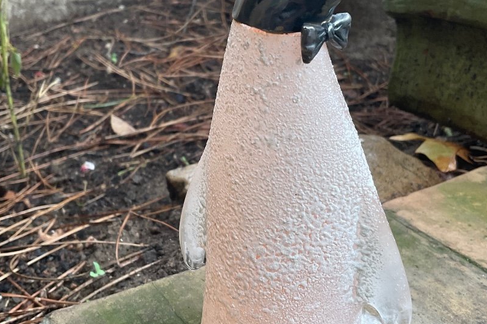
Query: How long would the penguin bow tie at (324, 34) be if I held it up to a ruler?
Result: About 2.8 cm.
